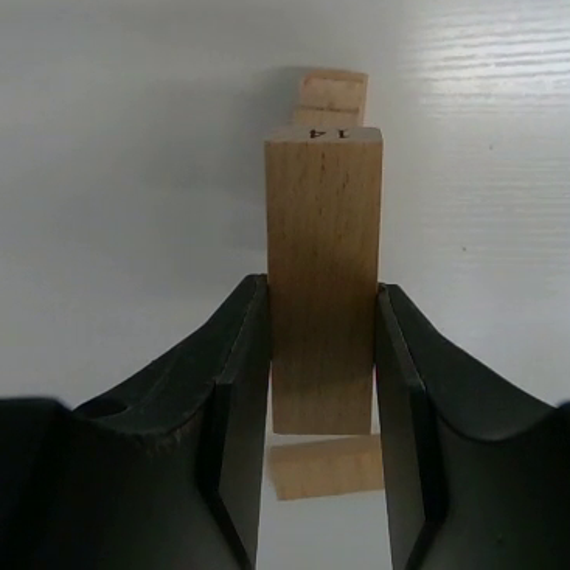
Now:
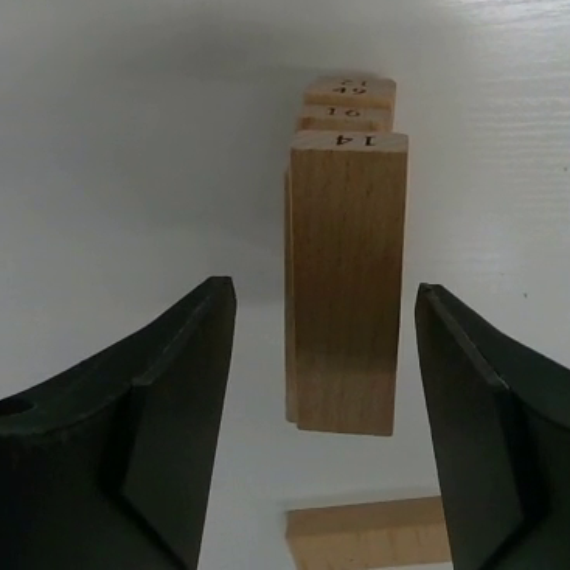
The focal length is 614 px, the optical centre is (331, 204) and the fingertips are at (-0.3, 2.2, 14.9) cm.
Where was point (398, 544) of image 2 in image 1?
[364, 470]
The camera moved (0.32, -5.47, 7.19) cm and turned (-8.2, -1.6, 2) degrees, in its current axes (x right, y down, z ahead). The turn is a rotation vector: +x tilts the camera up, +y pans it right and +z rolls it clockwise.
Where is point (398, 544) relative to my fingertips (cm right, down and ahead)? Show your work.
Same point in image 1: (364, 470)
Lens distortion: small
Without the rotation = (364, 470) rotated by (8.2, 1.6, -2) degrees = (387, 370)
Disparity in y = 370 - 544 = -174 px
Pixels from centre = 370 - 204 = 166 px
Depth = (focal length * move down - pixels from centre * move ahead) / disparity = (614 * (-5.47) - 166 * 7.19) / (-174) = (-3358.58 - 1193.54) / (-174) = -4552.12 / (-174) = 26.2 cm
Right of the camera ~ 2.9 cm
Down from the camera ~ 14.7 cm
Offset = (right, down, depth) - fingertips = (2.9, 14.7, 26.2) - (-0.3, 2.2, 14.9) = (3.2, 12.5, 11.3) cm
Between the fingers? no
